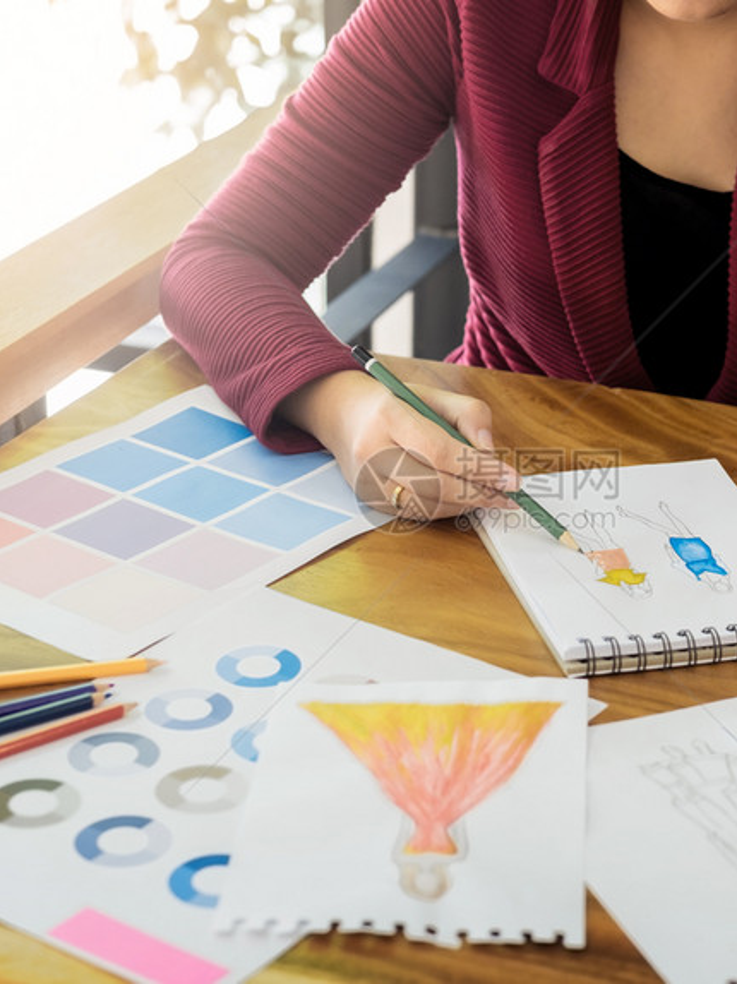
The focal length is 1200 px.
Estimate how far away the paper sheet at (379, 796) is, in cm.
58.7
